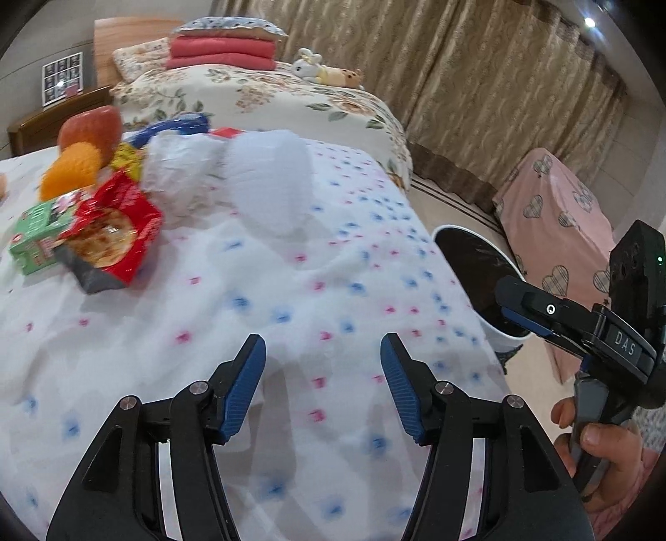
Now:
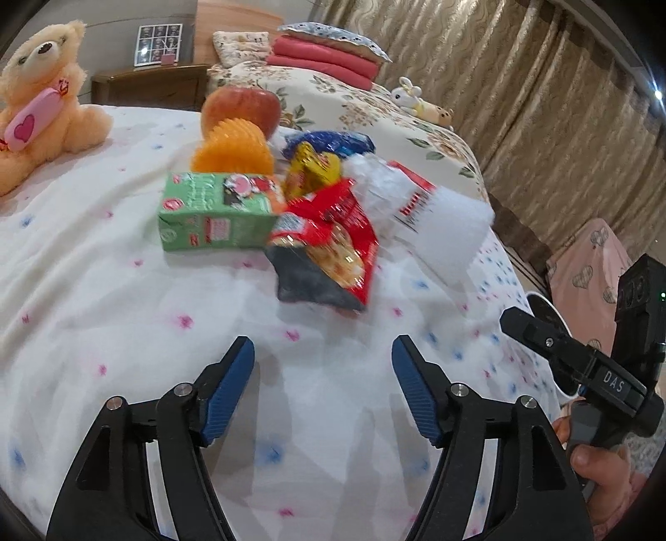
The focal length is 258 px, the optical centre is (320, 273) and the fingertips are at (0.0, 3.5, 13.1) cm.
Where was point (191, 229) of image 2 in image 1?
[34, 252]
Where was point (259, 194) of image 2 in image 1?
[71, 207]
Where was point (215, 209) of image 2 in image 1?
[40, 232]
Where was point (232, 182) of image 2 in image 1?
[57, 204]
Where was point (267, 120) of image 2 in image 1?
[106, 134]
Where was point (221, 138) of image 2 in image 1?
[53, 169]
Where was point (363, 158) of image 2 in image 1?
[158, 137]
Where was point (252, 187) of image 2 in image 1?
[70, 202]
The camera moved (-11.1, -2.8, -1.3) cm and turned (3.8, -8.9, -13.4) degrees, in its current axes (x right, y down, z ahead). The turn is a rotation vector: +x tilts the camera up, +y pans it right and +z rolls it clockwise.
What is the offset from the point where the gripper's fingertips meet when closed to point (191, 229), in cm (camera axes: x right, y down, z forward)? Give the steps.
In image 1: (34, 252)
Lens distortion: too large to triangulate
Depth ~ 14.3 cm
Right of the camera ~ -8.0 cm
Down from the camera ~ -2.7 cm
From the fingertips = (right, down, depth) - fingertips = (-8.0, -2.7, 14.3) - (0.0, 3.5, 13.1) = (-8.0, -6.2, 1.2) cm
Between the fingers? no
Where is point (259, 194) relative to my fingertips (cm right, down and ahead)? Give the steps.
In image 1: (71, 207)
Lens distortion: too large to triangulate
Depth ~ 16.5 cm
Right of the camera ~ -4.2 cm
Down from the camera ~ -5.3 cm
From the fingertips = (right, down, depth) - fingertips = (-4.2, -5.3, 16.5) - (0.0, 3.5, 13.1) = (-4.2, -8.8, 3.4) cm
Between the fingers? no
